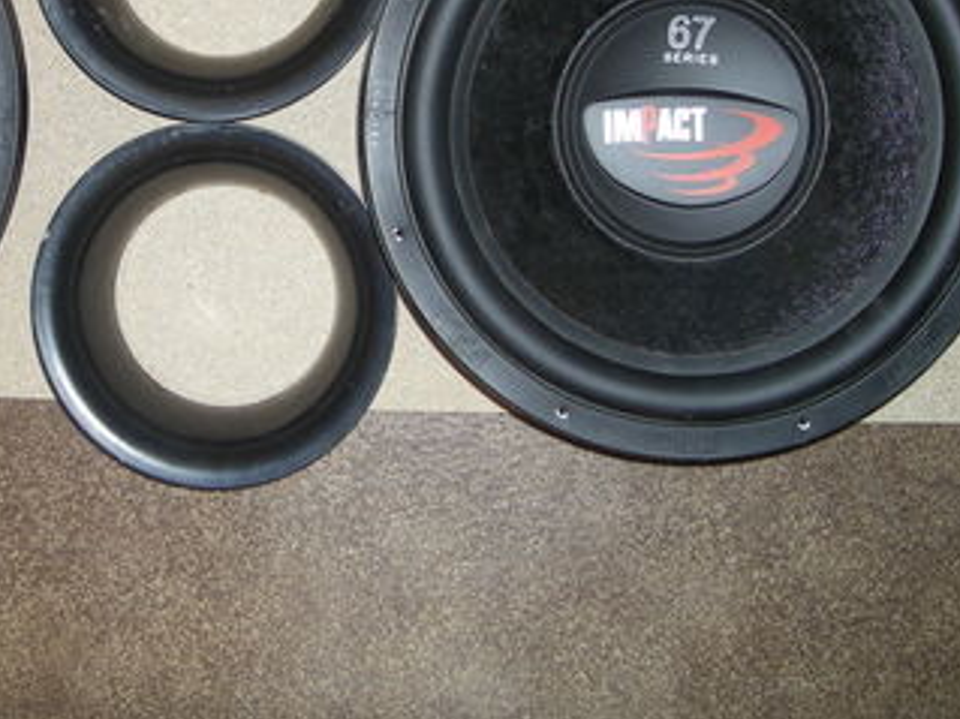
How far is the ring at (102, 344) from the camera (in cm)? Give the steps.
Edge pixels: (27, 308), (396, 308)
Real size ≈ 24.4 cm
Size in pixels = 396 − 27 = 369 px
Focal length ≈ 1950 px
Depth = focal length × real size ÷ size in pixels = 1950 × 24.4 ÷ 369 = 128.9 cm
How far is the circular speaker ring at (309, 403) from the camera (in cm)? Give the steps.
Edge pixels: (27, 308), (396, 308)
Real size ≈ 24.4 cm
Size in pixels = 396 − 27 = 369 px
Depth = focal length × real size ÷ size in pixels = 1950 × 24.4 ÷ 369 = 128.9 cm
